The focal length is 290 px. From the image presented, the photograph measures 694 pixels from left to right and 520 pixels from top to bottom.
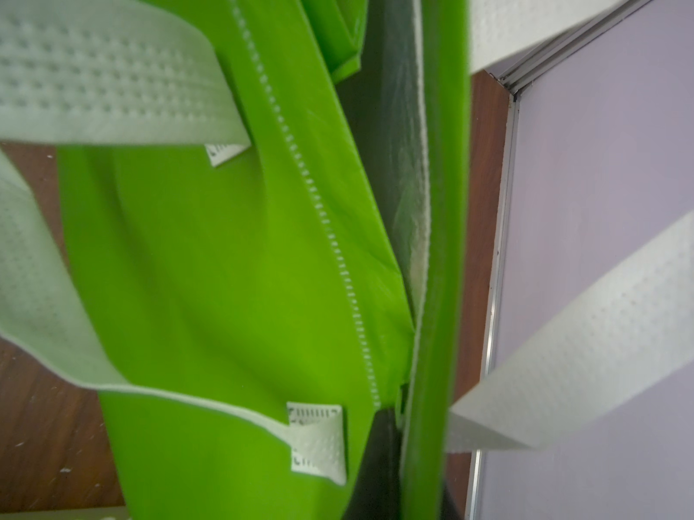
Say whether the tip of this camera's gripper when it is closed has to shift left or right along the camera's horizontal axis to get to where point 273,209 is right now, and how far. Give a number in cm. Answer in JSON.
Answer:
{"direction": "left", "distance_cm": 3.5}

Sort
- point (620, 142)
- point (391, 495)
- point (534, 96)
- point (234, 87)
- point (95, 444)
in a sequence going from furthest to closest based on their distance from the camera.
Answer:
1. point (534, 96)
2. point (620, 142)
3. point (95, 444)
4. point (234, 87)
5. point (391, 495)

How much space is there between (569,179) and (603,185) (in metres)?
0.045

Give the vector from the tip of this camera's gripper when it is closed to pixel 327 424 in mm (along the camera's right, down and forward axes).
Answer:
(-19, 5, 12)

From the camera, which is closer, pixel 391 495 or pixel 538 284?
pixel 391 495

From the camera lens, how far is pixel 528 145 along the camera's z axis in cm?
44.3

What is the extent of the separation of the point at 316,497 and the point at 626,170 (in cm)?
44.2

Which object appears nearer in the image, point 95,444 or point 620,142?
point 95,444

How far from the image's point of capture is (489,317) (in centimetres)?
41.6

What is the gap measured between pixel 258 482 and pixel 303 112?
145 mm

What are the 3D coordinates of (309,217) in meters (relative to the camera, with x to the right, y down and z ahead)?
(-0.010, -0.012, 0.088)

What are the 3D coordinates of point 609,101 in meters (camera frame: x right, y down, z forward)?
(0.354, -0.200, 0.350)

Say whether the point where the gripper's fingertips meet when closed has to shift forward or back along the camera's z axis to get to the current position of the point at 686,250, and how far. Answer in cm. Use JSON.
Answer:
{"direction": "back", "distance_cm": 4.3}

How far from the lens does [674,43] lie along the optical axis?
301 millimetres

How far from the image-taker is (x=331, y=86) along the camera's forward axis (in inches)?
2.70

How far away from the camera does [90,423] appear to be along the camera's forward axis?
0.227 m

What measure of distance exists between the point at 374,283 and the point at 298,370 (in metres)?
0.048

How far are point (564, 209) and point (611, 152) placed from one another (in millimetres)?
81

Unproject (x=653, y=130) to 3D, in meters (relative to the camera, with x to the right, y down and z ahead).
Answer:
(0.359, -0.143, 0.297)

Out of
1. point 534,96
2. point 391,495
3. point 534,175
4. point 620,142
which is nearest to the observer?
point 391,495

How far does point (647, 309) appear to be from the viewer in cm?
5.5

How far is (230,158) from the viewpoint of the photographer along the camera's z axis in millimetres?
100

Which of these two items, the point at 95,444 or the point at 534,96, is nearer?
the point at 95,444

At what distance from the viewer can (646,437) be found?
238mm

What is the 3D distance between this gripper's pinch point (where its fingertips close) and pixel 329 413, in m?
0.023

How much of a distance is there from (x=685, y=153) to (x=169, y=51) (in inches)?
17.67

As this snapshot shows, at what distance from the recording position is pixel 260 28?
72 millimetres
